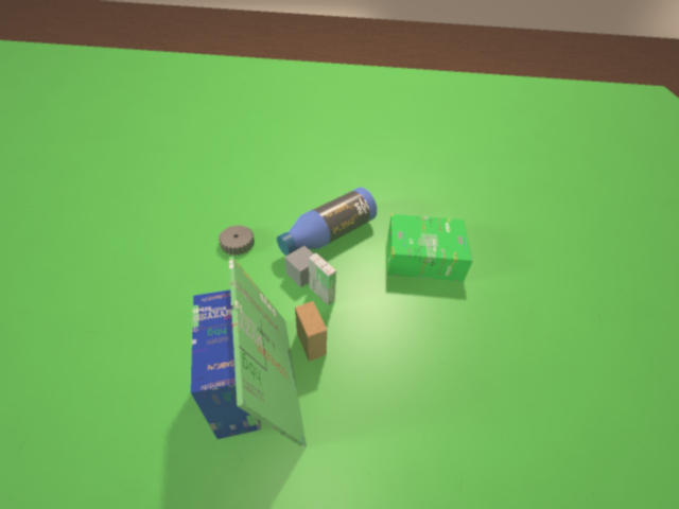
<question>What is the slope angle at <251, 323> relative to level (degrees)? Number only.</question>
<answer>71</answer>
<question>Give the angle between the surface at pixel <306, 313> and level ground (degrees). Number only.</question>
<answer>1</answer>
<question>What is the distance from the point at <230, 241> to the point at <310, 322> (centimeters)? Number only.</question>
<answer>20.1</answer>
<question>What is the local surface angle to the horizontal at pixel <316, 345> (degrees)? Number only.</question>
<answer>90</answer>
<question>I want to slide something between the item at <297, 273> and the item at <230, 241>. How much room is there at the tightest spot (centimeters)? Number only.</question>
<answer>6.9</answer>
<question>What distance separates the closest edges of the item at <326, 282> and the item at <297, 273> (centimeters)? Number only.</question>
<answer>0.7</answer>
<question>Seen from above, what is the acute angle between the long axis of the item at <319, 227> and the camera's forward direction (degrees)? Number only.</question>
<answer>48</answer>
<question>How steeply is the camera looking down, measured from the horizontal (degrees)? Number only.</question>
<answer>46</answer>
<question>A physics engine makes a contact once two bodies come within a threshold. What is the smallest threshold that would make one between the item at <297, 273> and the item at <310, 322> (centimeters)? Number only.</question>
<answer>6.3</answer>
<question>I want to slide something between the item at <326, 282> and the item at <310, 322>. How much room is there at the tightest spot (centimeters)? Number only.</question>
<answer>3.6</answer>
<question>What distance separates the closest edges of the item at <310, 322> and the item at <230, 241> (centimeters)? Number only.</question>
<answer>15.2</answer>
